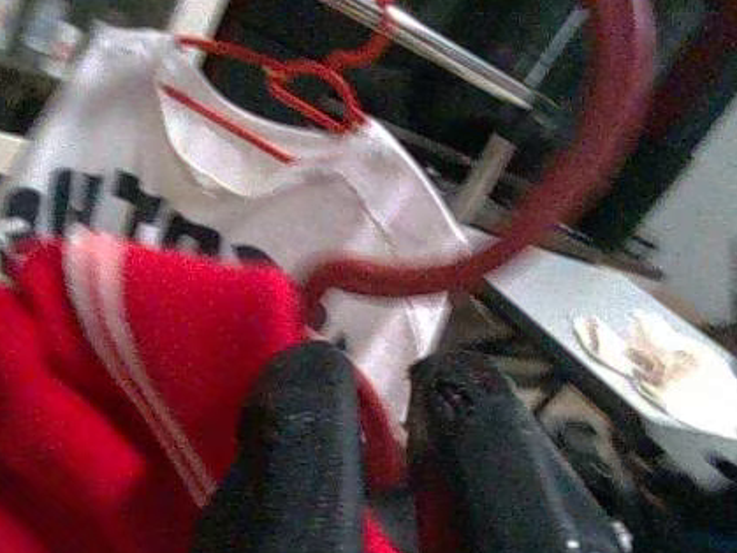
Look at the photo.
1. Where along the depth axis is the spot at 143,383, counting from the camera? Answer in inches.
4.1
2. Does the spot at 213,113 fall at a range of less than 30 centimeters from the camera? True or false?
False.
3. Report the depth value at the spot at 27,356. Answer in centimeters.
11.0
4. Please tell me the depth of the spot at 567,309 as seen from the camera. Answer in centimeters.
90.8
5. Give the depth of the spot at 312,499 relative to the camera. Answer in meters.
0.064
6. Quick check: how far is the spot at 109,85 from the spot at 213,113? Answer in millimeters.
78
